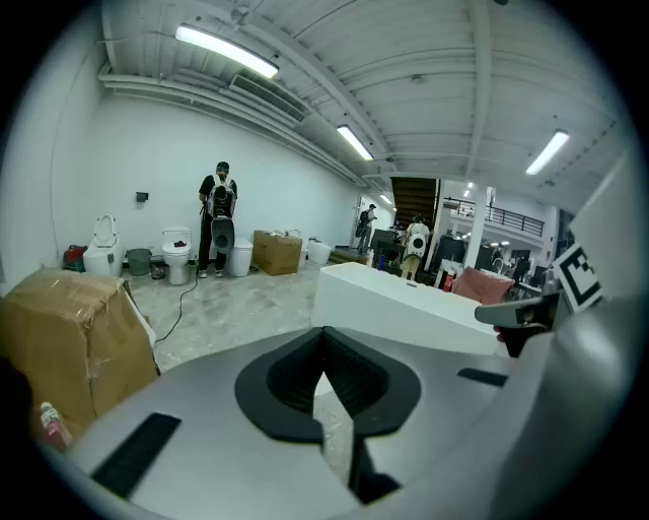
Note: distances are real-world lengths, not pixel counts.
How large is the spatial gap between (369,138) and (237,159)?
244.1cm

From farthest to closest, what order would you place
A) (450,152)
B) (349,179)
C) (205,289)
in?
(349,179)
(450,152)
(205,289)

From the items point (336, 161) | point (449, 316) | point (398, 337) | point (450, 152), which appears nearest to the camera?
point (449, 316)

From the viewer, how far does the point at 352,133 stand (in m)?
2.006

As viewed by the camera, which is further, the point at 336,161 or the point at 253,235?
the point at 336,161

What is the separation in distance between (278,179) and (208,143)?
1.403 m

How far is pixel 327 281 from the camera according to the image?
126.3 centimetres

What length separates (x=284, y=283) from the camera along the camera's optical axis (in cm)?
219.9

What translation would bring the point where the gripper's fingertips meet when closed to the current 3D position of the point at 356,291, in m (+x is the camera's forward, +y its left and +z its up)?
(0.985, -0.240, -0.217)

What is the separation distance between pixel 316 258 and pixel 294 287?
1.641 m

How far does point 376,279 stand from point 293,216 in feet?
8.299

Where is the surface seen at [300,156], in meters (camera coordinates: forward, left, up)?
(2.984, 0.483, 2.151)

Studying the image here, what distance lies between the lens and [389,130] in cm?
207.0

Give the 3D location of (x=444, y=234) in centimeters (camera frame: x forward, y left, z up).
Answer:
(335.7, -318.3, 55.7)

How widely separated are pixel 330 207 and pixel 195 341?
401.5 cm

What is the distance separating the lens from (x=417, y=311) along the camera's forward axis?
32.96 inches

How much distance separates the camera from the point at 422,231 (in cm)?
247.0

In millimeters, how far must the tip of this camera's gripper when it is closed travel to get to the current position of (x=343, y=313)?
1148

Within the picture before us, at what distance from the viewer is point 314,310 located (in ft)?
4.458

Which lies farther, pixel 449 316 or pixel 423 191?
pixel 423 191

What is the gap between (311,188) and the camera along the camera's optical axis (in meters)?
3.478

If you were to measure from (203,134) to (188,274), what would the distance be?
2053 mm

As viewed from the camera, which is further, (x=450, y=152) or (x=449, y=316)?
(x=450, y=152)

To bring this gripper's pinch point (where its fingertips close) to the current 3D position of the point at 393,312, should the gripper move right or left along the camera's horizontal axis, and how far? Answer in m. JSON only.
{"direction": "right", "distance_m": 0.465}

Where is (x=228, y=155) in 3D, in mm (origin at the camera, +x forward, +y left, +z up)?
(1967, 1509, 1597)

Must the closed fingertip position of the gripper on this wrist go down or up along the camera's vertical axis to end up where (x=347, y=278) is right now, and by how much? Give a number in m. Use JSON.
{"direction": "down", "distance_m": 0.133}

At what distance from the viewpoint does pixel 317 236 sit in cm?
406.6
